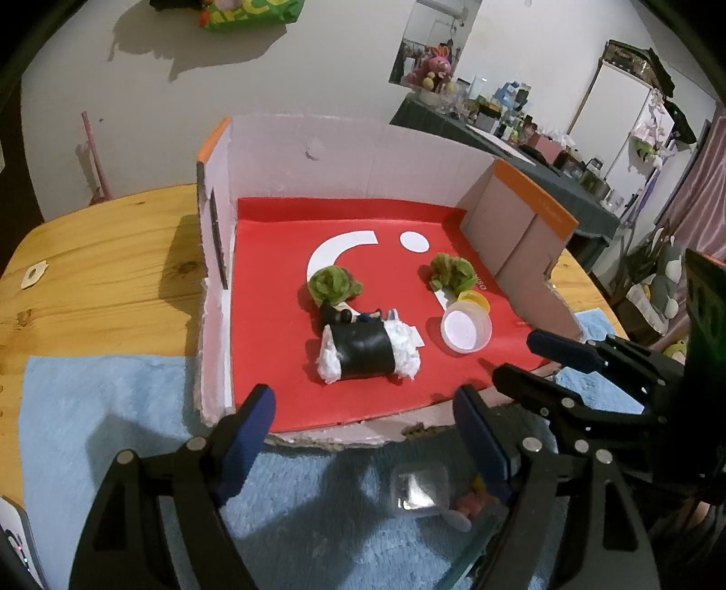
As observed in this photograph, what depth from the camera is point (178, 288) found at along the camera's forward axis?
0.187 m

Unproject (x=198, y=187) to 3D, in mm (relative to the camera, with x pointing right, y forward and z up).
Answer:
(-77, 104, 60)

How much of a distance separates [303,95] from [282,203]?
962 mm

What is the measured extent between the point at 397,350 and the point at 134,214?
325 mm

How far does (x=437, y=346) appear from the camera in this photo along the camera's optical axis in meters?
0.200

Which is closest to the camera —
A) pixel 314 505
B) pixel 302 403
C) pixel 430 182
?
pixel 314 505

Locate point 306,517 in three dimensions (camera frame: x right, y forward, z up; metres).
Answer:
(-0.030, 0.117, -0.107)

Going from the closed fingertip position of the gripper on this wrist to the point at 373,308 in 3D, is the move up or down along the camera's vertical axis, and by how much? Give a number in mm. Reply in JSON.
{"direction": "up", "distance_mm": 40}

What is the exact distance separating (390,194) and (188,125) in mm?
1034

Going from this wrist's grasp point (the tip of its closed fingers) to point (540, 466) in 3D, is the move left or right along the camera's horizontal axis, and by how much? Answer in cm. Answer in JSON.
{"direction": "right", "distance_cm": 5.1}

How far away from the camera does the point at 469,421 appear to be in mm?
93

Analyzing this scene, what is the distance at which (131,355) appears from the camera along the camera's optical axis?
0.138 metres

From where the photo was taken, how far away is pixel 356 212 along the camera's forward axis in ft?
0.875

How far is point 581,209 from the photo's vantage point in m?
0.819

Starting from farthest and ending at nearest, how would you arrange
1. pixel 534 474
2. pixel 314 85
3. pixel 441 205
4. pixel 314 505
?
pixel 314 85 > pixel 441 205 > pixel 314 505 > pixel 534 474

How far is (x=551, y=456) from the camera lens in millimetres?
62

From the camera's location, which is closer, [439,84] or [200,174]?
[200,174]

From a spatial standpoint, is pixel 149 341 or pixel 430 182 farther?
pixel 430 182

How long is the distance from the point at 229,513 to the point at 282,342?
0.368 ft

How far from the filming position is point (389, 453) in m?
0.149

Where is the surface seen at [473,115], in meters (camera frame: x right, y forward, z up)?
(0.462, 0.875, 0.840)

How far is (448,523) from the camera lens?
5.00 inches

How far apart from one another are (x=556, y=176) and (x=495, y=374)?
1.131m

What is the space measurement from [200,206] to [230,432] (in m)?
0.104

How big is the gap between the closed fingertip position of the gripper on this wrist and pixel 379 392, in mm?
39

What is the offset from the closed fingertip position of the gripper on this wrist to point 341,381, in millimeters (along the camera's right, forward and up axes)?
(-13, 34, -5)

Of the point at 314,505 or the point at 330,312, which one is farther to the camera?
the point at 330,312
